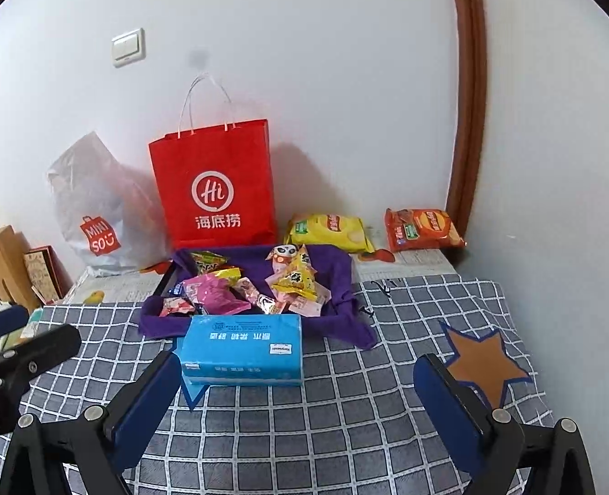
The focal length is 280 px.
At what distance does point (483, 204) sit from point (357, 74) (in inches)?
16.74

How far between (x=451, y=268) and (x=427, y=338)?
0.236 m

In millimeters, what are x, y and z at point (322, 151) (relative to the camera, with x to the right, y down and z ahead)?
(42, -222, 624)

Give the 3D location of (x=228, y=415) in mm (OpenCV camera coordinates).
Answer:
(-94, 205, 292)

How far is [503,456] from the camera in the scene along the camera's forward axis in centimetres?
4.4

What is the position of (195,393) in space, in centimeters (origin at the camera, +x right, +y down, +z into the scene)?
(-14.7, 19.2, 31.7)

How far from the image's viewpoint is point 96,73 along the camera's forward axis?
447 mm

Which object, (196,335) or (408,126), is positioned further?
(408,126)

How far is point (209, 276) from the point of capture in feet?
1.470

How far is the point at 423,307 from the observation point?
1.466 ft

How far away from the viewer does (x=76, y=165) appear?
0.376 meters

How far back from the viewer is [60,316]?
1.315ft

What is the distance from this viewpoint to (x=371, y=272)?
21.26 inches

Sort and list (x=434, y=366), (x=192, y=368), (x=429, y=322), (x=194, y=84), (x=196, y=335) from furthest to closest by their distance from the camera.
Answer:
(x=194, y=84), (x=429, y=322), (x=196, y=335), (x=192, y=368), (x=434, y=366)

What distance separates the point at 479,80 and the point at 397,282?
530 millimetres

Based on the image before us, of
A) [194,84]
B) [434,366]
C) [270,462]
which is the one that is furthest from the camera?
[194,84]

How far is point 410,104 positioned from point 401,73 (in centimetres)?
8.1

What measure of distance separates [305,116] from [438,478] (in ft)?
2.223

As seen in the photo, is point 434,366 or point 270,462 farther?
point 270,462

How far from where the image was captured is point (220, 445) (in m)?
0.253

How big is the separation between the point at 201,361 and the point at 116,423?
273mm

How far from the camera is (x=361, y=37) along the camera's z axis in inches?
19.21

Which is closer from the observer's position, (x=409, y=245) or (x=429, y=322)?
(x=429, y=322)
